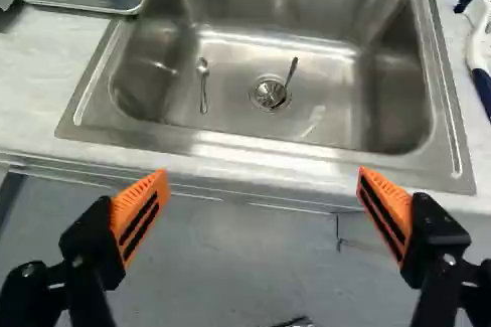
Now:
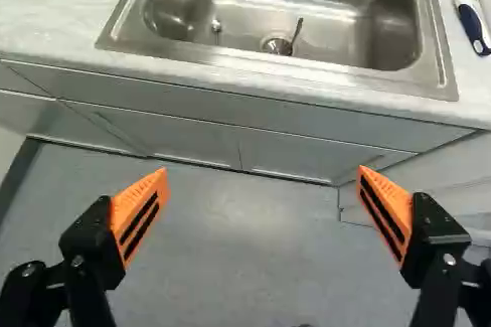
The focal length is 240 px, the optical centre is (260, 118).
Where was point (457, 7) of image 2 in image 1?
[471, 70]
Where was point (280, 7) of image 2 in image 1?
[272, 45]
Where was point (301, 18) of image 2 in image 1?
[295, 58]
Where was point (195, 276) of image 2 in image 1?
[190, 318]
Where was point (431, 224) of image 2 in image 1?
on the gripper
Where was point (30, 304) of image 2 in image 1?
on the gripper
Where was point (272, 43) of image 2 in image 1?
[264, 86]
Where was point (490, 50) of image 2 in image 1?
out of view
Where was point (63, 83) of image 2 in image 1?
[29, 158]
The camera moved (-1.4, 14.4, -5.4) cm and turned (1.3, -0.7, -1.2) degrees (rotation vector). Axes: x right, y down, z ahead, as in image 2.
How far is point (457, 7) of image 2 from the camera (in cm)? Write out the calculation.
Match in image 1: (471, 70)
Lens distortion: small
With the camera's turn undone = (471, 70) rotated by (-1.3, 0.7, 1.2) degrees = (476, 80)
Shift in y = 80 - 7 = 73 px
Pixels from centre = 80 - 118 = -38 px
Depth = (focal length * move down - pixels from centre * move ahead) / shift = (240 * 14.4 - (-38) * (-5.4)) / 73 = (3456 - 205.2) / 73 = 3250.8 / 73 = 44.5 cm
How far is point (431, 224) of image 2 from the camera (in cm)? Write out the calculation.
Match in image 1: it moves with the camera, so can't triangulate
Estimated depth ~ 10.8 cm
